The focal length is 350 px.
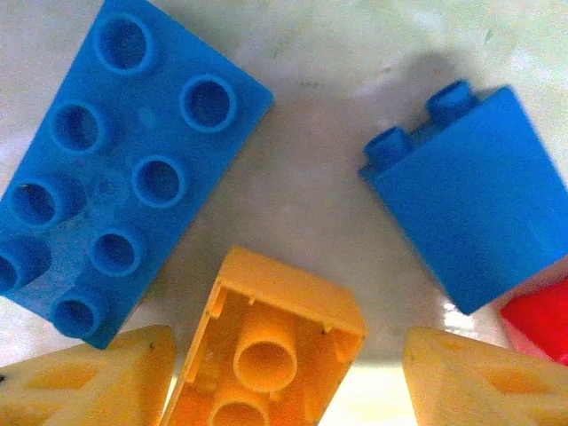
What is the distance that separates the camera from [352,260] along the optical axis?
0.292 feet

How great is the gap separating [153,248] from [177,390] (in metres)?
0.032

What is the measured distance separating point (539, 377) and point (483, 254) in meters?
0.025

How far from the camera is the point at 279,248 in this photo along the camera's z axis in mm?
88

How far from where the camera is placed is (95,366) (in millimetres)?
71

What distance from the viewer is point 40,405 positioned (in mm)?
59

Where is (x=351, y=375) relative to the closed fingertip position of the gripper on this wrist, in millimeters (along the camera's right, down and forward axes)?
(18, 16, 2)

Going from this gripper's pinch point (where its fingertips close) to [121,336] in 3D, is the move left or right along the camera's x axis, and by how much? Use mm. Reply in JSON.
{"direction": "left", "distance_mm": 40}

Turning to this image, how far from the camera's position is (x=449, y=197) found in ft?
0.230

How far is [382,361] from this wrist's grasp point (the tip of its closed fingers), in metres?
0.029

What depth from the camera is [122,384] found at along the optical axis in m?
0.067

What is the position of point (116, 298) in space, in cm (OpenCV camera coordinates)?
(-3.5, 1.8, 7.2)

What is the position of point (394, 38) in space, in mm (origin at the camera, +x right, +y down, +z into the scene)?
(24, -38, 76)

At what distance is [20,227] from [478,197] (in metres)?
0.092

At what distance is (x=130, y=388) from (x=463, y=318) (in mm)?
83

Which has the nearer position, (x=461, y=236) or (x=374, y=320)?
(x=461, y=236)

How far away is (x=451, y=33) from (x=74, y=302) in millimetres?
99

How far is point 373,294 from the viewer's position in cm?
9.1

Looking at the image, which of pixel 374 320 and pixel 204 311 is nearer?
pixel 204 311

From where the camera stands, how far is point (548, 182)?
69 millimetres

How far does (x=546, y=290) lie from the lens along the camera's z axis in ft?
0.283

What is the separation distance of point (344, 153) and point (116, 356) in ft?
0.218

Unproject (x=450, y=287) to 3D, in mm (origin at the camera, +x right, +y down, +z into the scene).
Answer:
(36, 16, 75)
